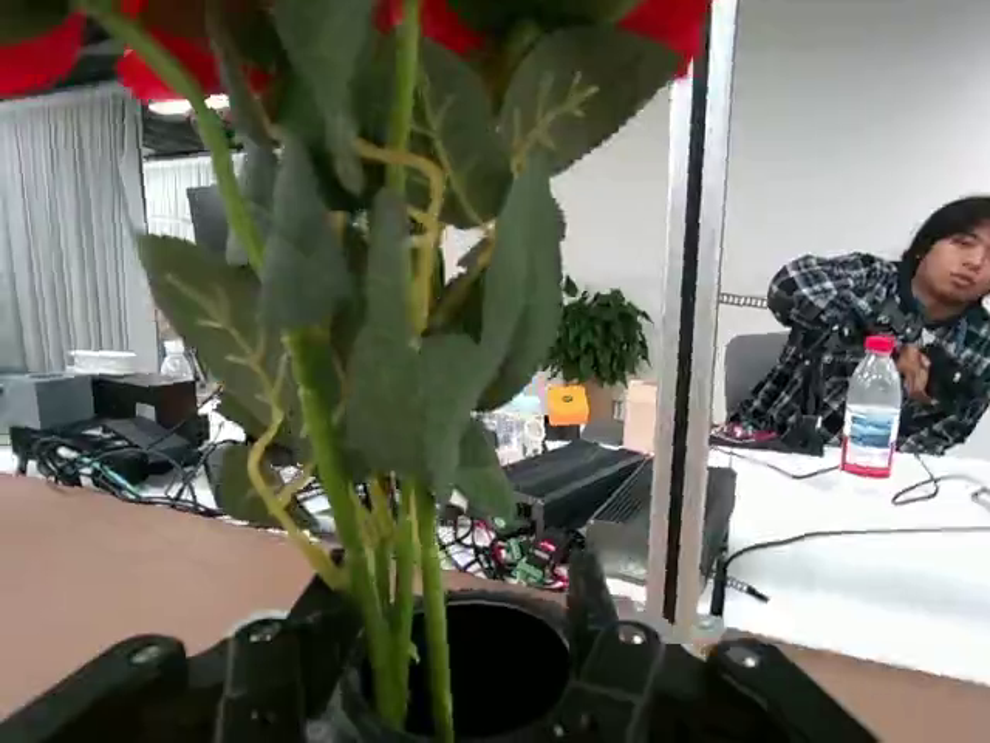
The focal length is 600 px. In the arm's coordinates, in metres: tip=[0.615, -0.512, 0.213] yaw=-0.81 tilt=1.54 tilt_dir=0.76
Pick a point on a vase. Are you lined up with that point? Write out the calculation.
Vase: pixel (511, 657)
Going straight down, the gripper lands at: (465, 574)
Gap right in the picture ~ 0.012 m
Gap up in the picture ~ 0.014 m (measured in the arm's xy plane; from this camera angle, the point appears below the landing spot)
Picture right, in the arm's axes = (cos(yaw), sin(yaw)) = (cos(-0.81), sin(-0.81)) = (0.689, -0.724)
Picture up, in the arm's axes = (-sin(yaw), cos(yaw)) = (0.724, 0.689)
Move = gap right * picture right + gap up * picture up = 0.012 * (0.689, -0.724) + 0.014 * (0.724, 0.689) = (0.018, 0.001) m
Target = tip + move = (0.615, -0.512) + (0.018, 0.001) = (0.633, -0.511) m
Length of the move = sqrt(0.018**2 + 0.001**2) = 0.018 m
Lined up (within 0.02 m)? 0.018 < 0.02, so yes
